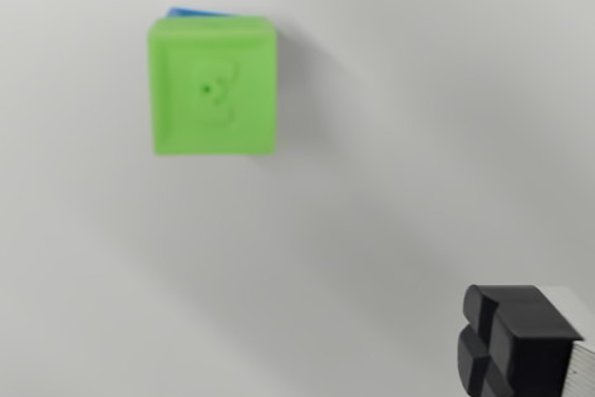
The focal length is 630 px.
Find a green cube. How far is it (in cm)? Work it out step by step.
Position in the image: (211, 63)
Edges: (151, 85), (275, 85)
Size in pixels = 275 - 151 = 124 px
Real size ~ 5.4 cm
Depth = focal length * real size / size in pixels = 630 * 5.4 / 124 = 27.4 cm
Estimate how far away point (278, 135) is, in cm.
38.6
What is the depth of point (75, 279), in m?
0.41
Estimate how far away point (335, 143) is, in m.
0.39
